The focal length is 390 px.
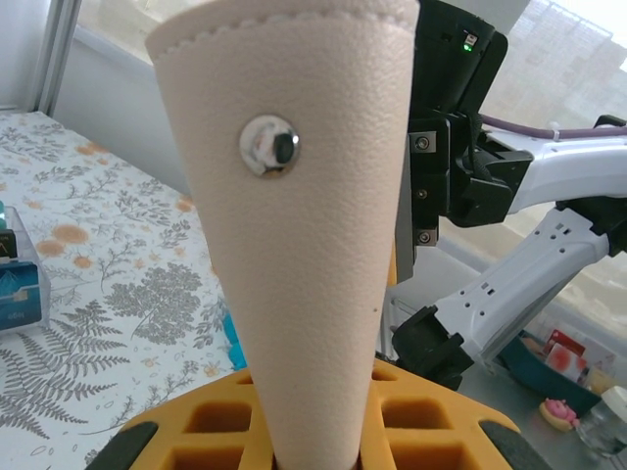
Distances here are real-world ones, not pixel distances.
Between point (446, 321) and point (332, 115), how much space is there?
0.454m

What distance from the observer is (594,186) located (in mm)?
349

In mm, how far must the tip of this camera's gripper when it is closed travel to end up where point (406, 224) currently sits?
75

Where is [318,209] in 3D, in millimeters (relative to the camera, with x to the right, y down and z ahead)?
(1, -3, 43)

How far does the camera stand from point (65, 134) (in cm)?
69.5

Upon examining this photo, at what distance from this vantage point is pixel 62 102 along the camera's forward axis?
0.779 m

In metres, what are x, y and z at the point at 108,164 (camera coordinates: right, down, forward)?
(-0.361, -0.128, 0.687)

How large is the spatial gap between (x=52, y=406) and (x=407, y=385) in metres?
0.351

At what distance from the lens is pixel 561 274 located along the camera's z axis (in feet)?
1.360

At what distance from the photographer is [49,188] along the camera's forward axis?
1.796 ft

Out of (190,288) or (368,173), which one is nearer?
(368,173)

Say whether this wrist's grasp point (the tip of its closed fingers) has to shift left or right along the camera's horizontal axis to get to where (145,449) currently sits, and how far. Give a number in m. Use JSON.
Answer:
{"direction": "left", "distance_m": 0.026}

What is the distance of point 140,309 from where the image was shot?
0.447 metres

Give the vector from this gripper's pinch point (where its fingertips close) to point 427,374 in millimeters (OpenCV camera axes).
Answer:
(134, 125, 348)

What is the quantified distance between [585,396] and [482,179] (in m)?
0.683

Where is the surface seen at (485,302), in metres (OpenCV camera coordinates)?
(0.200, 0.076, 0.436)

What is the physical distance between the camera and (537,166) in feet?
0.991

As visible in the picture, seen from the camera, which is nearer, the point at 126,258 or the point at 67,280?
the point at 67,280

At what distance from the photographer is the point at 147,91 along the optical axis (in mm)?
751

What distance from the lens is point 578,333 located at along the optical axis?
0.801m

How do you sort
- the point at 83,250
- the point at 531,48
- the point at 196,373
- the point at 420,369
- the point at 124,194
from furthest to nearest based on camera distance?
the point at 531,48 > the point at 124,194 > the point at 83,250 > the point at 420,369 > the point at 196,373

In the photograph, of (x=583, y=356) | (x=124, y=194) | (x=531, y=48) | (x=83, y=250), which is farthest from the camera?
(x=583, y=356)

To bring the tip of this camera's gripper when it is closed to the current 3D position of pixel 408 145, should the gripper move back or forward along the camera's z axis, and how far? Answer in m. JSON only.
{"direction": "forward", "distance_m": 0.068}

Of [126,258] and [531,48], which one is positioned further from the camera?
[531,48]

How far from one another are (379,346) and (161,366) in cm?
36.7

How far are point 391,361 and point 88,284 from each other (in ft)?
1.383

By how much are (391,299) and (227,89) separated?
32.03 inches
